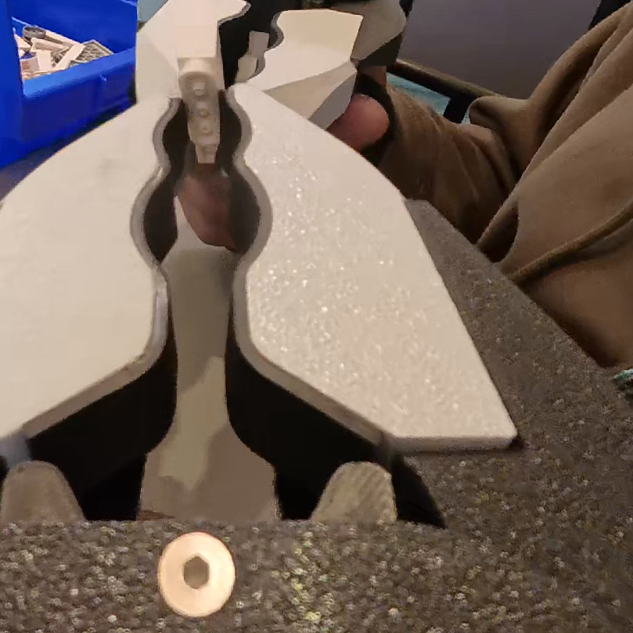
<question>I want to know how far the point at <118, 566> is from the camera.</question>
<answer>5.5cm.</answer>
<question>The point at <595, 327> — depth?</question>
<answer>25.2cm.</answer>
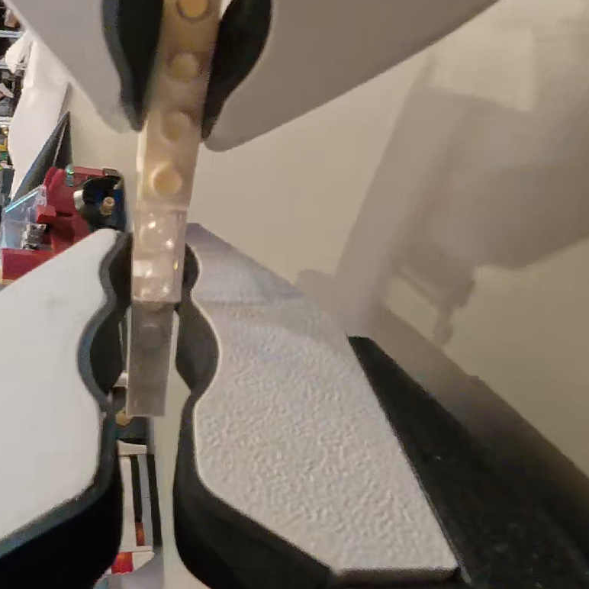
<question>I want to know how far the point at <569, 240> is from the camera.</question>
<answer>9.9cm.</answer>
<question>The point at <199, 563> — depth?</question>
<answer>7.7cm.</answer>
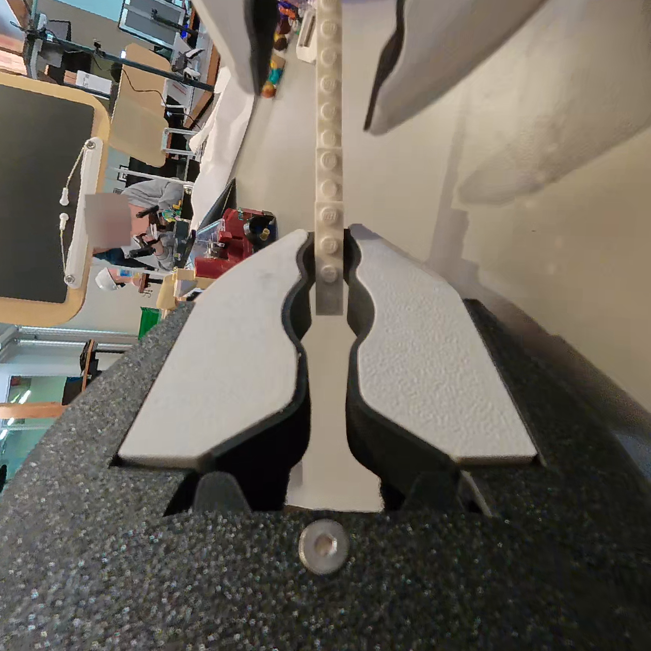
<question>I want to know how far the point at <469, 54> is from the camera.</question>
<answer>7.7cm.</answer>
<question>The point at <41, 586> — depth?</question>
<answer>5.5cm.</answer>
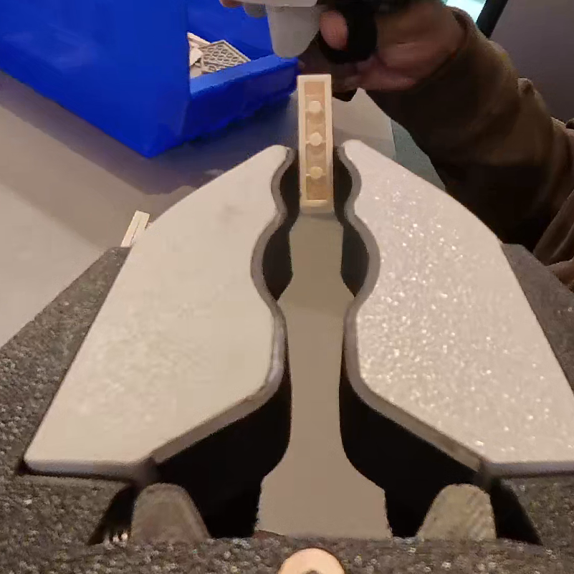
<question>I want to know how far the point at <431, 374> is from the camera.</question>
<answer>7.5cm.</answer>
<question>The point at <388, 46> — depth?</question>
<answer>33.1cm.</answer>
